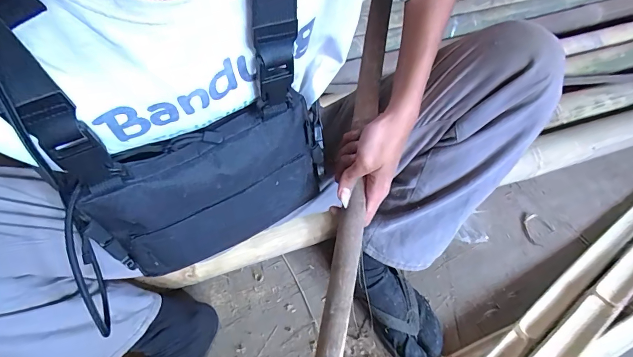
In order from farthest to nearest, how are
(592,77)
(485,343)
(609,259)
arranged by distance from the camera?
(592,77) → (609,259) → (485,343)

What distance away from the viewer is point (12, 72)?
20.3cm

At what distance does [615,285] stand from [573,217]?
16.0 centimetres

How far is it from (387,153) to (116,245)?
0.294m

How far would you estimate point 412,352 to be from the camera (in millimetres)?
531

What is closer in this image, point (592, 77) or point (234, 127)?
point (234, 127)

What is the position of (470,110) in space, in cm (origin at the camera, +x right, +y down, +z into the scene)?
(16.9, -7.4, 38.9)

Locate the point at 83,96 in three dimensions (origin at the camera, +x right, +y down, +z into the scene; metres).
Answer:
(-0.161, -0.056, 0.244)

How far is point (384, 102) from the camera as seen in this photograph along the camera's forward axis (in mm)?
434

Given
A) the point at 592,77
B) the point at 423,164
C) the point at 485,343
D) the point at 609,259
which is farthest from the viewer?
the point at 592,77

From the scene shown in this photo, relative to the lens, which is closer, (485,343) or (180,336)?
(180,336)

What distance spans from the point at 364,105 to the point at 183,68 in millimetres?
237

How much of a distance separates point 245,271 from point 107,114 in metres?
0.453

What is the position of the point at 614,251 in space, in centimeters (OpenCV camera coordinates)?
(58.6, 14.2, 69.6)

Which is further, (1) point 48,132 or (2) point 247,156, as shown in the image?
(2) point 247,156

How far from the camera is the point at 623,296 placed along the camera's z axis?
598mm

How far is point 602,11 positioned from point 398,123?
71.31 inches

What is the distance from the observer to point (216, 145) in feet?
1.117

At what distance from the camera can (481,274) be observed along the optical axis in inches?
25.86

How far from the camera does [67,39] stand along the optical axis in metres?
0.210

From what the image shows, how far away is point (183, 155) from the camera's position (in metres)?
0.332

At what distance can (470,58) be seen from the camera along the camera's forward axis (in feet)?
1.242

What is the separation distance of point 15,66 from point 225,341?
49.8 cm
